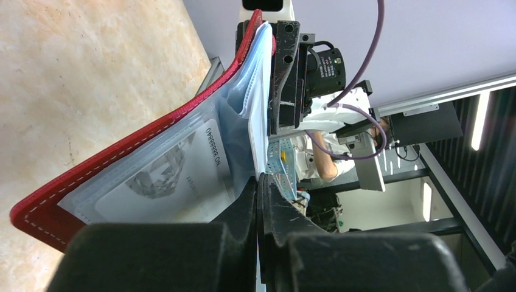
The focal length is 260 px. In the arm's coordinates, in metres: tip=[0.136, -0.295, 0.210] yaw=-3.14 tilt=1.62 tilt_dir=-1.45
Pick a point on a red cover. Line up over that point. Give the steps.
Red cover: pixel (40, 218)
Where the gripper would land: (17, 241)
Error right in the picture ≈ -0.066 m (measured parallel to the ground, though from here the point appears right of the landing spot)
Error up in the picture ≈ -0.054 m (measured parallel to the ground, though from here the point appears above the landing spot)
Picture right, in the arm's axes = (cos(yaw), sin(yaw)) = (cos(-3.14), sin(-3.14)) = (-1.000, -0.002)
Picture up, in the arm's axes = (-sin(yaw), cos(yaw)) = (0.002, -1.000)
Move = error right × picture right + error up × picture up = -0.066 × (-1.000, -0.002) + (-0.054) × (0.002, -1.000) = (0.066, 0.054) m
Target = tip + move = (0.136, -0.295) + (0.066, 0.054) = (0.202, -0.241) m
Length of the move = √(0.066² + 0.054²) = 0.085 m
Lined up before moving (within 0.02 m)? 0.085 ≥ 0.02, so no
